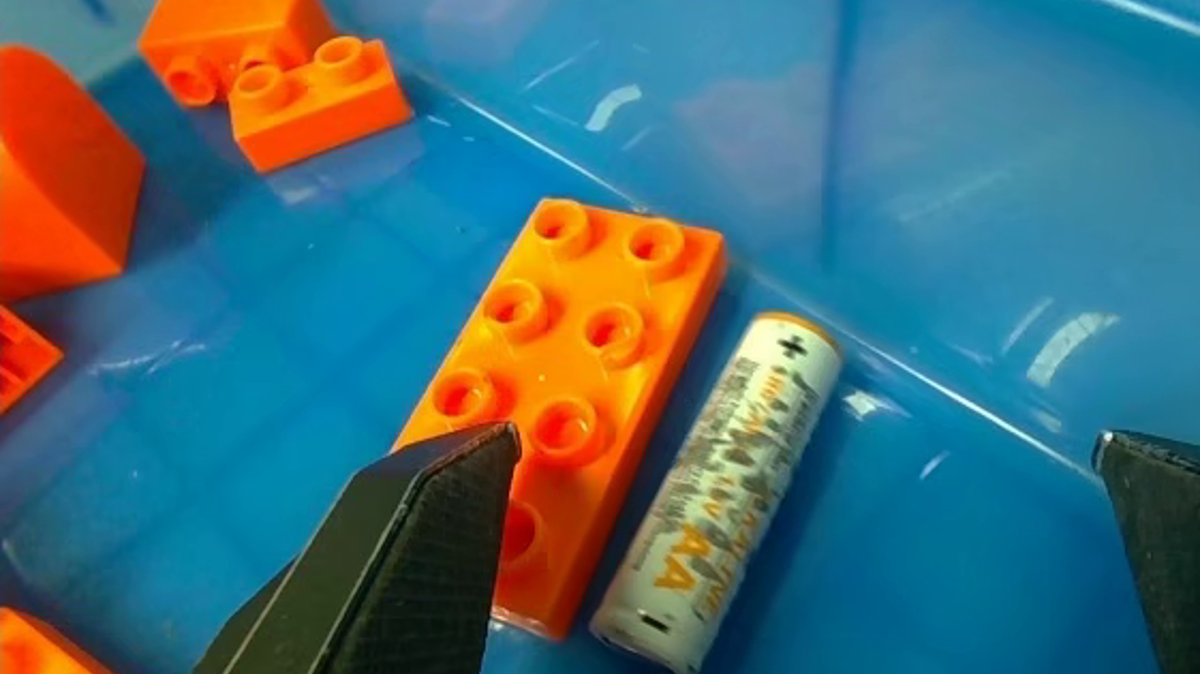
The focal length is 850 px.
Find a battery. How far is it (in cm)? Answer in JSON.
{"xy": [677, 580], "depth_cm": 9.8}
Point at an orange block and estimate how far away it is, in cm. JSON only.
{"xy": [572, 349], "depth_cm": 12.0}
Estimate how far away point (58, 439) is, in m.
0.132
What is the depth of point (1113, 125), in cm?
8.0
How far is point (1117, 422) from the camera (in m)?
0.104
